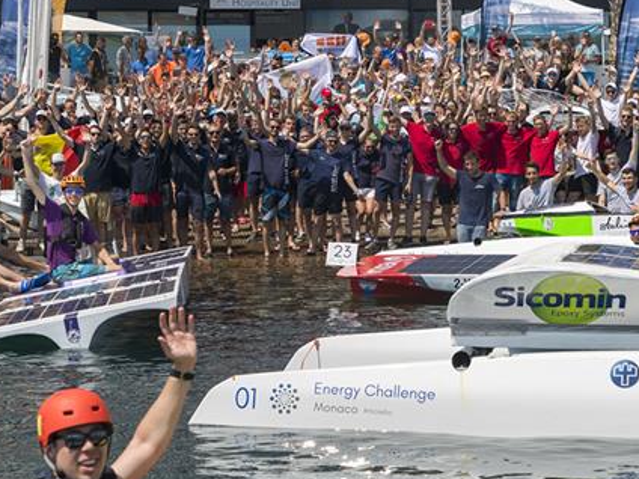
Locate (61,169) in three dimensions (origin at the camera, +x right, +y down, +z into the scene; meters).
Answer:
(-3.30, -0.90, 23.64)

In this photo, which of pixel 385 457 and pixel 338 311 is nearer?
pixel 385 457

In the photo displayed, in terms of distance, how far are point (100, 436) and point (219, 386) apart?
20.9 feet

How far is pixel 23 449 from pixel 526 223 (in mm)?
10650

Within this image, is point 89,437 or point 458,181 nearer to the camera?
point 89,437

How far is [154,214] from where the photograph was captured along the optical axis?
24.3 metres

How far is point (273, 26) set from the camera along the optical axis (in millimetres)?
44222

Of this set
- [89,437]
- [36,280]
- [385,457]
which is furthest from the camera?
[36,280]

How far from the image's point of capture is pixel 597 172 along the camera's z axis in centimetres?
2391

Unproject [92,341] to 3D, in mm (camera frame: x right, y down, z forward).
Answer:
(-2187, 982, 17805)

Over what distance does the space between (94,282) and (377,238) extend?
331 inches

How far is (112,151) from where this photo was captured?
2380cm

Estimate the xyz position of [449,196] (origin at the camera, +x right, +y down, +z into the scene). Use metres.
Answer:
(1.84, -0.61, 25.89)

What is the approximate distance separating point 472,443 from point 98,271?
23.2ft

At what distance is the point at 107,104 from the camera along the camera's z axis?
24691 millimetres

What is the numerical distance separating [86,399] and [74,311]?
32.8ft

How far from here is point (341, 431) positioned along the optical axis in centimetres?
1367

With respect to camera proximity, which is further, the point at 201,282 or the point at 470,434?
the point at 201,282

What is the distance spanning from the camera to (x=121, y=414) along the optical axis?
14.5 meters

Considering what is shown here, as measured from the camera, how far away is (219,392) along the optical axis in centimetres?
1400

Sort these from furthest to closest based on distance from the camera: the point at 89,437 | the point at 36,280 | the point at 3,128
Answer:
the point at 3,128, the point at 36,280, the point at 89,437

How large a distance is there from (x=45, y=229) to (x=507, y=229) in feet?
20.0

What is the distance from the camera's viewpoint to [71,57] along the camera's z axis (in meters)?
34.4
